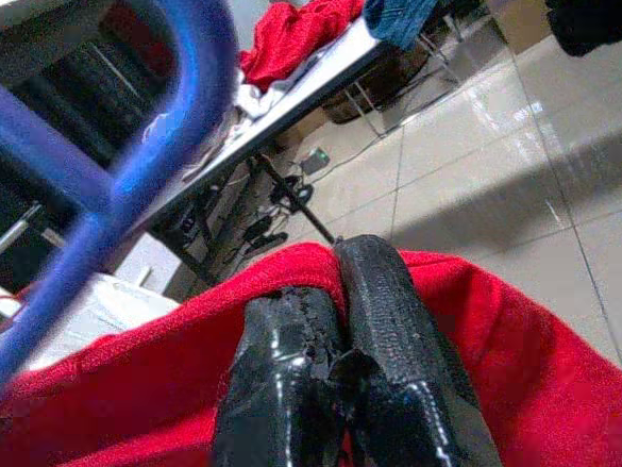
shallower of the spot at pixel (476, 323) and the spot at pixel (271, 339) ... the spot at pixel (271, 339)
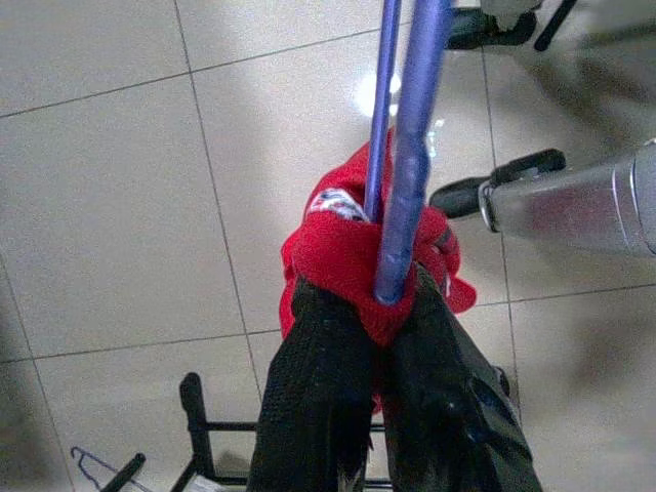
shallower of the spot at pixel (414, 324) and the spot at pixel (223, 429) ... the spot at pixel (414, 324)
